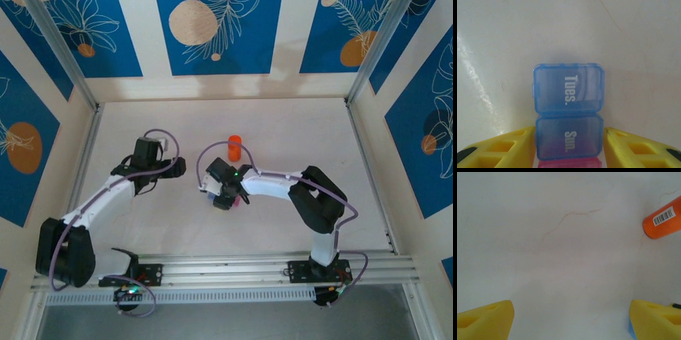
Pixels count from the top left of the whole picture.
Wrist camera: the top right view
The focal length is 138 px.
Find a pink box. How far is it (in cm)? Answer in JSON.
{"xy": [568, 163], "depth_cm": 8.7}
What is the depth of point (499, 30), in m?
0.088
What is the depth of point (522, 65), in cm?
9.3
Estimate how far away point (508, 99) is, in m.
0.096
